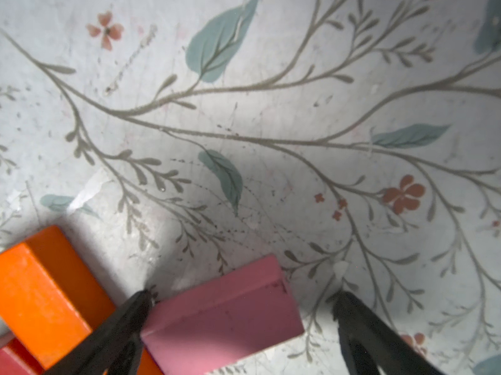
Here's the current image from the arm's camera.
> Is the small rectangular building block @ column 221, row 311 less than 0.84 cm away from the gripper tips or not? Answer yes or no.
no
